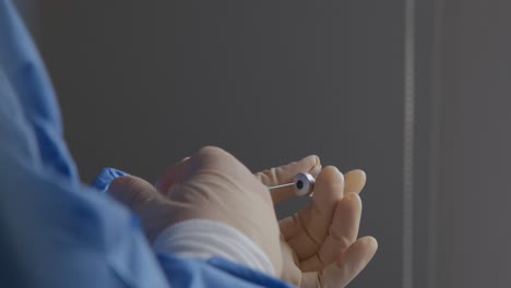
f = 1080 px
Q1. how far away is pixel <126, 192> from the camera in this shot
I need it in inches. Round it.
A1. 34

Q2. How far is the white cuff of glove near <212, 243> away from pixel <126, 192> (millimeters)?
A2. 144

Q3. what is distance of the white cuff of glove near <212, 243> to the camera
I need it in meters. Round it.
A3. 0.75

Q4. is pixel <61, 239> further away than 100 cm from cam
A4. no

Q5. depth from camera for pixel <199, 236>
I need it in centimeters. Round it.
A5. 75

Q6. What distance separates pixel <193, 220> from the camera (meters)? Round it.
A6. 0.76

